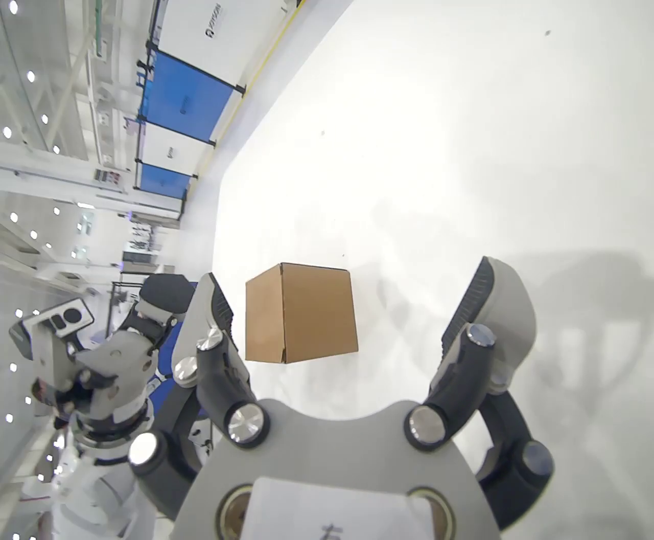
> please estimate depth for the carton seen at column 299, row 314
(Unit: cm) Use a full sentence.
The carton seen at column 299, row 314 has a depth from the camera of 20.6 cm.
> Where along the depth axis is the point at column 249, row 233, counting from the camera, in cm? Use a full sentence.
From the viewpoint of this photo, the point at column 249, row 233 is 50.6 cm away.
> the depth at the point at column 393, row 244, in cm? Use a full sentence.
Measured from the camera, the point at column 393, row 244 is 22.4 cm away.
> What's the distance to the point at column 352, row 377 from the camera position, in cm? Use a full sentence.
From the lens, the point at column 352, row 377 is about 23.6 cm away.
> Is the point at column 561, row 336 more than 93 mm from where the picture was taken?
Yes.
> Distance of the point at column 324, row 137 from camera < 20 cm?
No.
